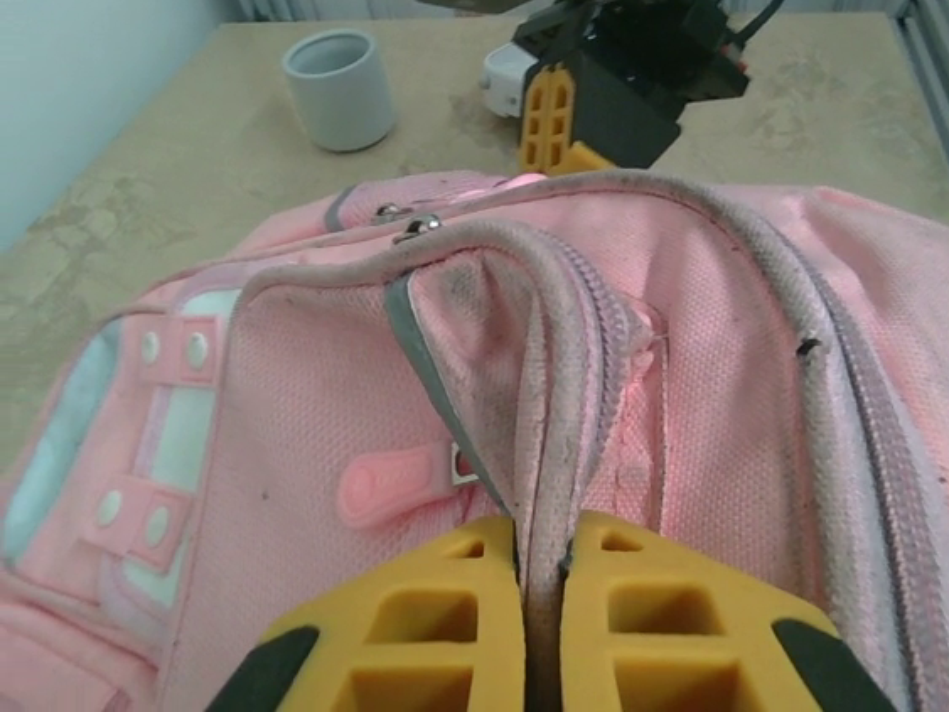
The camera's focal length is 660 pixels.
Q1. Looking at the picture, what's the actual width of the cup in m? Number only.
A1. 0.076

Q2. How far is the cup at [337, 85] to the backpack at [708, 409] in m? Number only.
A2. 0.465

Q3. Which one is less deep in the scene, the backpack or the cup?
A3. backpack

